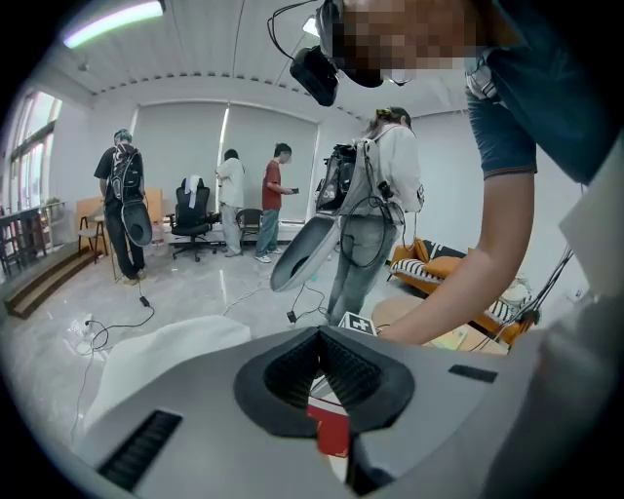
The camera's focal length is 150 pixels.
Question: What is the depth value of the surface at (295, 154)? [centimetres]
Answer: ~246.4 centimetres

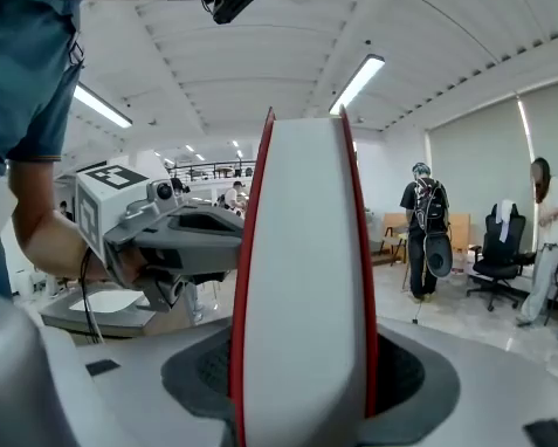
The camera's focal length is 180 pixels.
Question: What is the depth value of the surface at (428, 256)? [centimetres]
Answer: ~133.1 centimetres

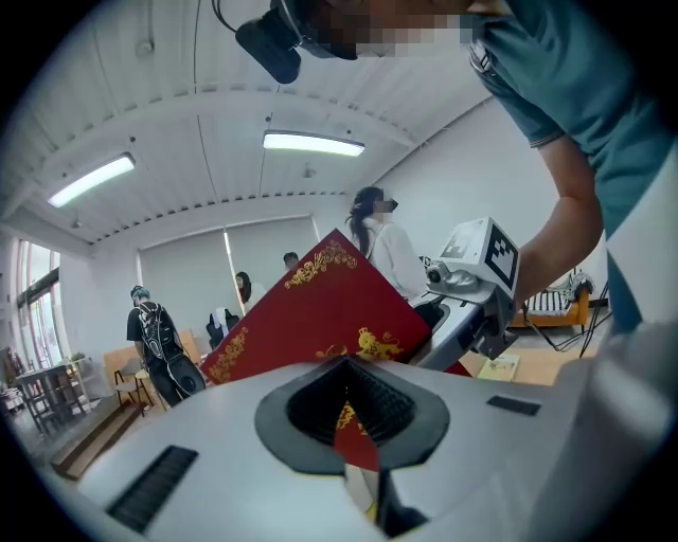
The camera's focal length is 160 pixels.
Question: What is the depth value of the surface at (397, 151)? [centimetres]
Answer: ~207.4 centimetres

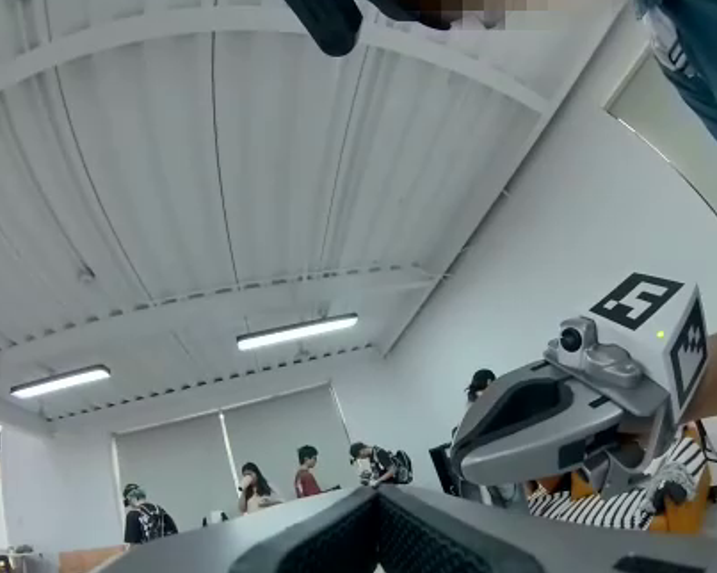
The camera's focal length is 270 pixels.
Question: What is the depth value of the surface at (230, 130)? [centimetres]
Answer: ~128.8 centimetres

